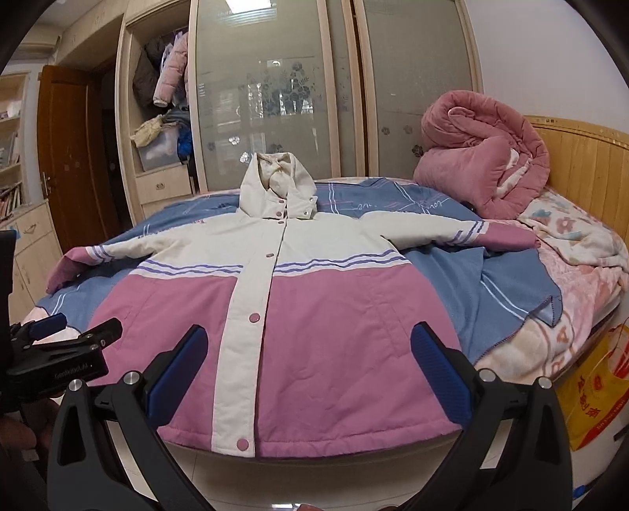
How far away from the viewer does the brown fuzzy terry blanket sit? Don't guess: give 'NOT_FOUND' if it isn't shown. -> NOT_FOUND
What's the range from the camera to the spot at x=354, y=84? -> I'd say 109.1 cm.
Assess if the spot at x=239, y=363 is at a larger distance from the camera than the rolled pink quilt. Don't guess: give 'NOT_FOUND' if it isn't shown. -> nope
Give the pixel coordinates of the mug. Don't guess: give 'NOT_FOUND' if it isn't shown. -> NOT_FOUND
